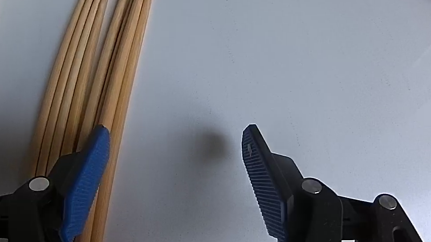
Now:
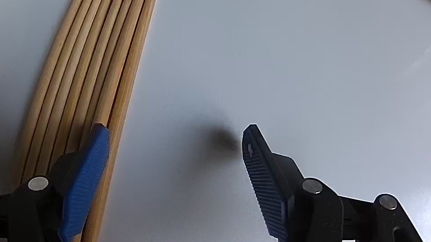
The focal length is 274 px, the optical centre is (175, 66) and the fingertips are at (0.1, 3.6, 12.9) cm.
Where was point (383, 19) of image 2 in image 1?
[379, 18]
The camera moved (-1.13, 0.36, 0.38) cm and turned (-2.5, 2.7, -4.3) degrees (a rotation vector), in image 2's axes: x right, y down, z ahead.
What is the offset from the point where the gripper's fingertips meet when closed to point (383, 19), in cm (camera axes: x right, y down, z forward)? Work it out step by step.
In image 1: (379, 18)
Lens distortion: too large to triangulate
Estimated depth ≈ 16.0 cm
Right of the camera ≈ 15.7 cm
Down from the camera ≈ -3.5 cm
Offset = (right, down, depth) − fingertips = (15.7, -3.5, 16.0) − (0.1, 3.6, 12.9) = (15.6, -7.1, 3.1) cm
Between the fingers? no
